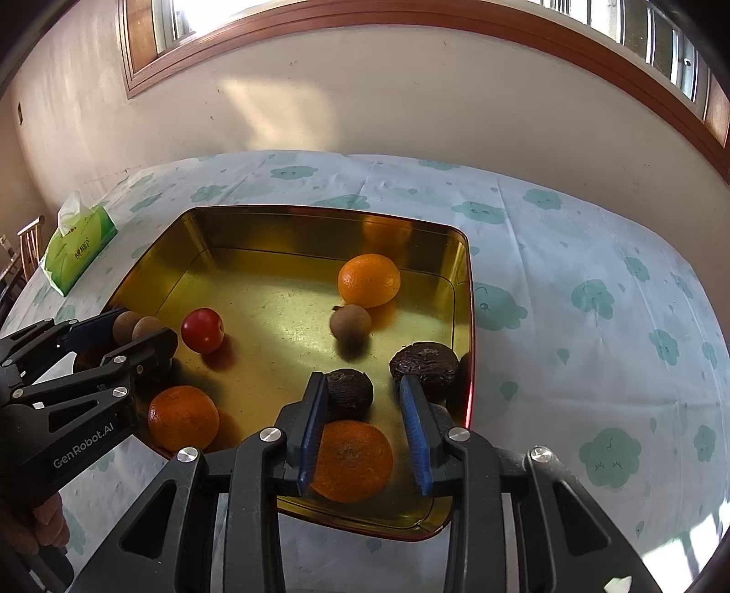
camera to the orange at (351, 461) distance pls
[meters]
roughly 0.106 m
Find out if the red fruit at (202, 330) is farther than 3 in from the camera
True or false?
true
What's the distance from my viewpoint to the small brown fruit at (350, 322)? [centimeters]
roughly 16.5 cm
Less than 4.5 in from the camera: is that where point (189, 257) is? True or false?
false
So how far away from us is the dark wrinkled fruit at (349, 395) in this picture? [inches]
roughly 5.1 in
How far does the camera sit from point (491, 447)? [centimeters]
roughly 6.8 cm
